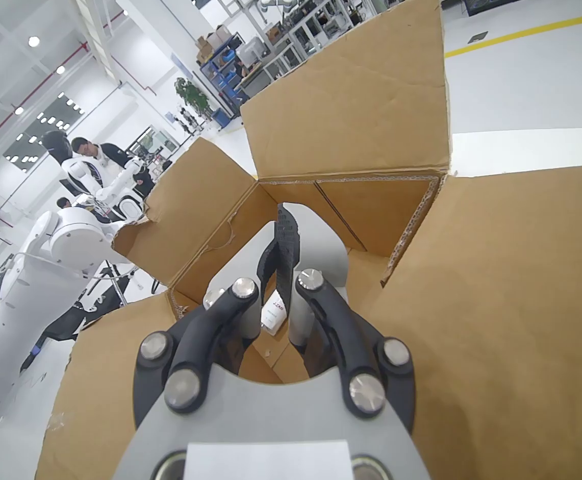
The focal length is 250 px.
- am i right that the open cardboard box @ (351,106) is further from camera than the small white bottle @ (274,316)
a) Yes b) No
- b
